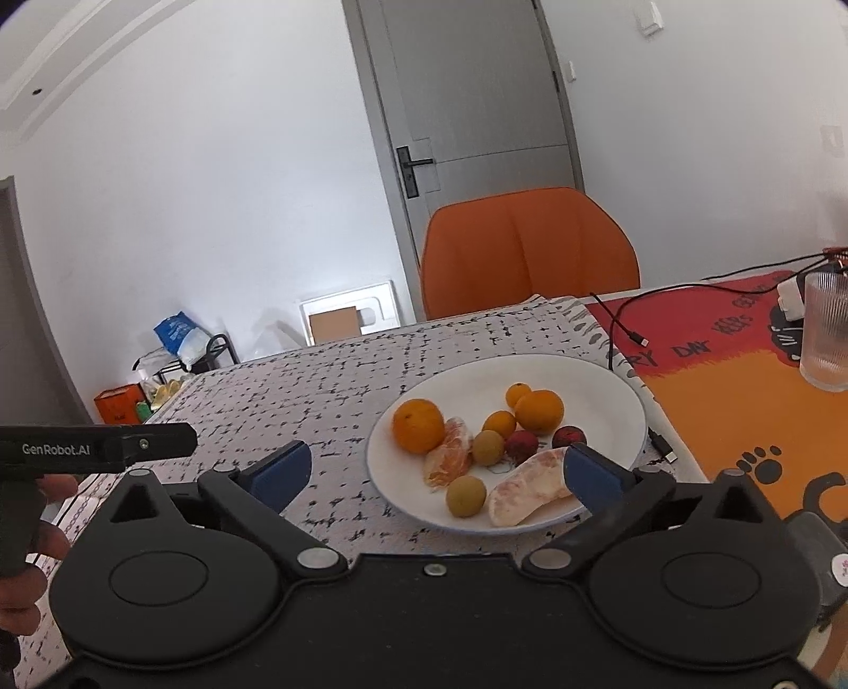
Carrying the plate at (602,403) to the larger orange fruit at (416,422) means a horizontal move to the left in the frame.
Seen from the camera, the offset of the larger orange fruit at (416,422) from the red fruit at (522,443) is 7.8 cm left, 1.4 cm up and 1.7 cm forward.
